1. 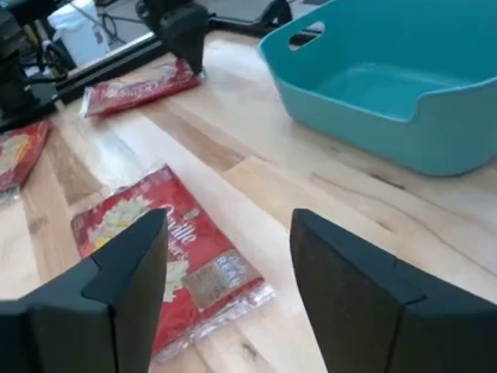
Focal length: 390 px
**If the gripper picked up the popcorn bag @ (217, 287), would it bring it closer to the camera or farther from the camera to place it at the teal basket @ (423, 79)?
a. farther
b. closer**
a

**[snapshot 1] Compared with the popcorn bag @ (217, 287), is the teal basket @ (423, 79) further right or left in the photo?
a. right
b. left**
a

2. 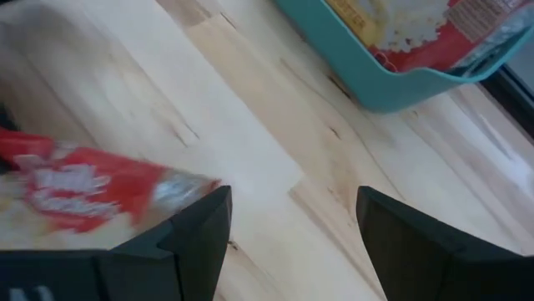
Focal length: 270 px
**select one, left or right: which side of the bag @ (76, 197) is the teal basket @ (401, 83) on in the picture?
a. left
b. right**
b

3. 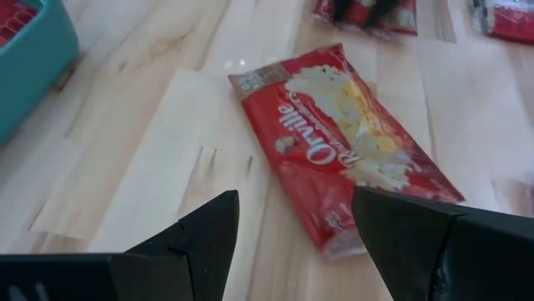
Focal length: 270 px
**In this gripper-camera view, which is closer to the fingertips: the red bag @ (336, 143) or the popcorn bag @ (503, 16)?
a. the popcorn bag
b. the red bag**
b

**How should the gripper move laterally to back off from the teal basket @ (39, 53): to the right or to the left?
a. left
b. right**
b

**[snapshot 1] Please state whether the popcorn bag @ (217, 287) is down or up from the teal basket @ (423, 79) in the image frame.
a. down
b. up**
a

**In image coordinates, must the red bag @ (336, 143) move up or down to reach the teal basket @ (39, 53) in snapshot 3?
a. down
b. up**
b

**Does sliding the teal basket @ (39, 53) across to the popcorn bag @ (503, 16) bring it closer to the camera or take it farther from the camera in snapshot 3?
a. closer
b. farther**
b

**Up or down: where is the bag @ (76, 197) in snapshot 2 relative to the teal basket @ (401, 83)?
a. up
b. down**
b

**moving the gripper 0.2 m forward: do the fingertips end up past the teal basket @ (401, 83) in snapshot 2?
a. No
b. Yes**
b

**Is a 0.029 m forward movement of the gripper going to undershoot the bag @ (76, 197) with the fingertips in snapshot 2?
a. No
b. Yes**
b

